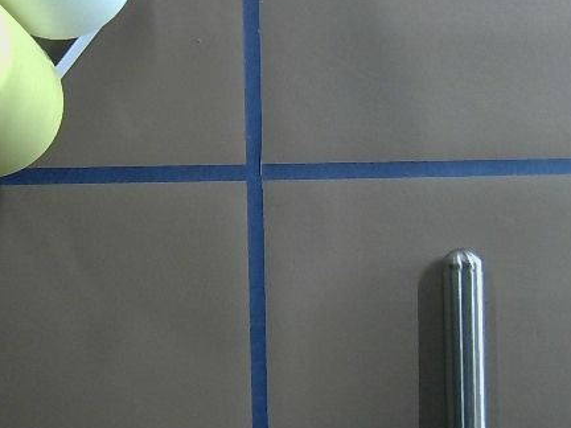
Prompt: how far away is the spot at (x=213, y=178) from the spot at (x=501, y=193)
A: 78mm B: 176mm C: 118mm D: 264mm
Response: B

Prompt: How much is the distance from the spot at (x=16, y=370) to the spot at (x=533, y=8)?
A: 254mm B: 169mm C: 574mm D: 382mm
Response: D

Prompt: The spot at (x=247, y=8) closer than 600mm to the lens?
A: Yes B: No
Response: A

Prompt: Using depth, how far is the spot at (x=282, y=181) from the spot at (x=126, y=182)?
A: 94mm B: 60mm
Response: A

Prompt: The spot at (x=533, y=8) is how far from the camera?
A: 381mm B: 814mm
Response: A

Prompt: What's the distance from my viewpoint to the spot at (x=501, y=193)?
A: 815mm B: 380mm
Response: B

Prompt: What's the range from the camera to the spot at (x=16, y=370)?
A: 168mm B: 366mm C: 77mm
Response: B

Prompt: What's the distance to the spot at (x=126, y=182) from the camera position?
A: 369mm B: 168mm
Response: A

